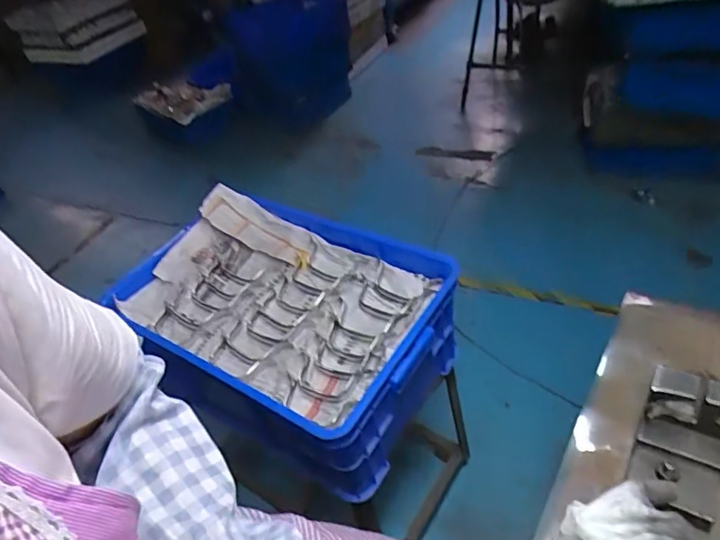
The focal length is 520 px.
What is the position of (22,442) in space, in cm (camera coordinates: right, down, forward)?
(-15.2, 7.7, 23.4)

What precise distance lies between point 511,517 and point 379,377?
0.697m

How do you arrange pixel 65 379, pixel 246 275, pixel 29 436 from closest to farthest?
1. pixel 29 436
2. pixel 65 379
3. pixel 246 275

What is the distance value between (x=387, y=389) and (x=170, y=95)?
2391mm

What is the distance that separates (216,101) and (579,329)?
194.5 centimetres

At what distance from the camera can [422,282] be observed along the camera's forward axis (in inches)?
33.52

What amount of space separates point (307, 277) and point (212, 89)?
1.968m

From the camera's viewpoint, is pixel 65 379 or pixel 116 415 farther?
pixel 116 415

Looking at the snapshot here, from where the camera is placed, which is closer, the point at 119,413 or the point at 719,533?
the point at 119,413

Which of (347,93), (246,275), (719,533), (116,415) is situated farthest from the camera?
(347,93)

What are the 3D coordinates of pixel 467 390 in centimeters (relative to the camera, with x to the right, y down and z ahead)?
(29.6, 33.3, 143.2)

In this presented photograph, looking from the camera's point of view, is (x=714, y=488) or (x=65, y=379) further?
(x=714, y=488)

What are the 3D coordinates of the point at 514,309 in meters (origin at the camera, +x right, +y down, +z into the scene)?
(0.469, 0.120, 1.580)

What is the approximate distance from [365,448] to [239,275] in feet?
1.309

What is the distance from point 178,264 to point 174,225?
58.70 inches

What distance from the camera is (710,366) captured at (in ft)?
1.640

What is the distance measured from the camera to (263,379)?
775 mm

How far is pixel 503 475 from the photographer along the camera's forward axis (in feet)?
4.069

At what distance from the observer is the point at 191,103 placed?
254.0cm

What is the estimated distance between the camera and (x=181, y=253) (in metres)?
0.952

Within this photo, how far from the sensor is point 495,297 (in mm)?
1649

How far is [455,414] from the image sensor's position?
1.269 metres

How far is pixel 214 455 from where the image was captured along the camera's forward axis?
376 mm
